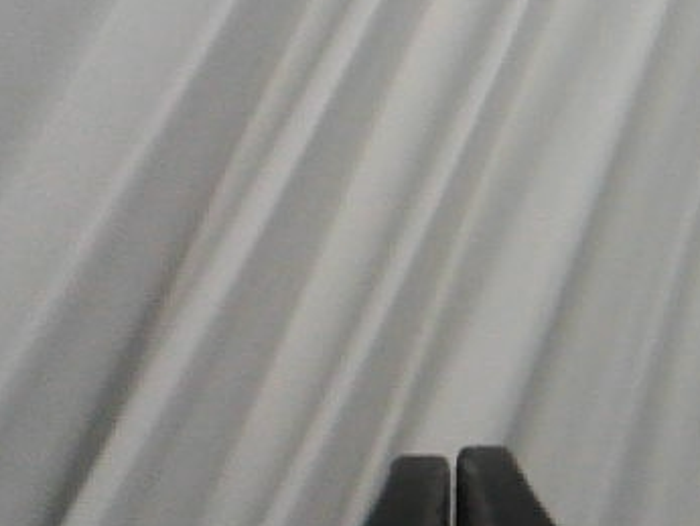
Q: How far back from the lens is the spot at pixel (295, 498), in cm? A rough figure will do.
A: 90
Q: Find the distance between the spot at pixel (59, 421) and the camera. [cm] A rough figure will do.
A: 88
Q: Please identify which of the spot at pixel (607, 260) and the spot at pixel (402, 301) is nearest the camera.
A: spot at pixel (402, 301)
